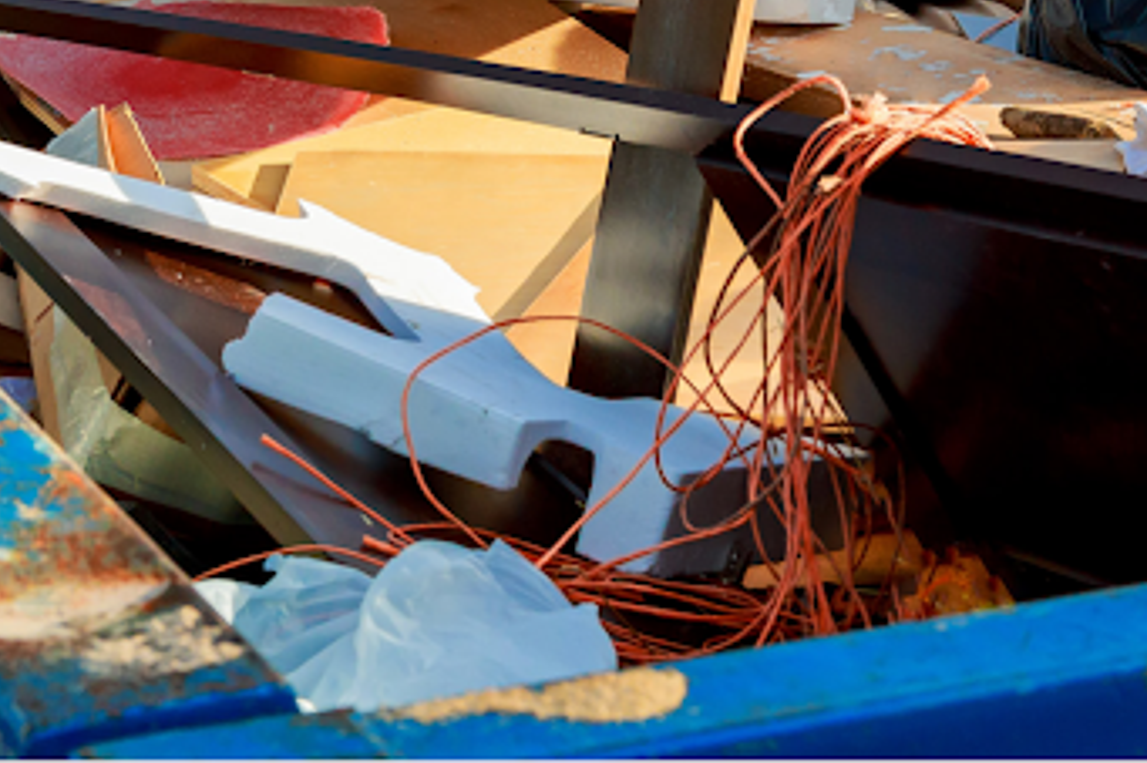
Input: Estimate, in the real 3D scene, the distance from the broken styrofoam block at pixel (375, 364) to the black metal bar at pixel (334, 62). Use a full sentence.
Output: The Euclidean distance from the broken styrofoam block at pixel (375, 364) to the black metal bar at pixel (334, 62) measures 0.36 m.
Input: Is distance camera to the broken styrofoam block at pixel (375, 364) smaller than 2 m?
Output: no
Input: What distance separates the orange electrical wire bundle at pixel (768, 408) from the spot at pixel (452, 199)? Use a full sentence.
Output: The real-world distance between the orange electrical wire bundle at pixel (768, 408) and the spot at pixel (452, 199) is approximately 1.17 m.
